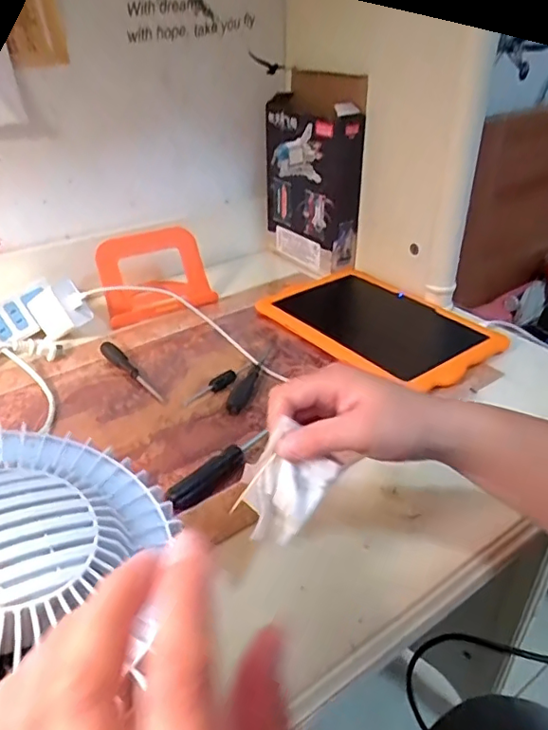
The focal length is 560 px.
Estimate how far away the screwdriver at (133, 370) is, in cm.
59.2
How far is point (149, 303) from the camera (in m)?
0.679
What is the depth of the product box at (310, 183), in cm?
79.9
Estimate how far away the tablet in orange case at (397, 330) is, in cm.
69.1
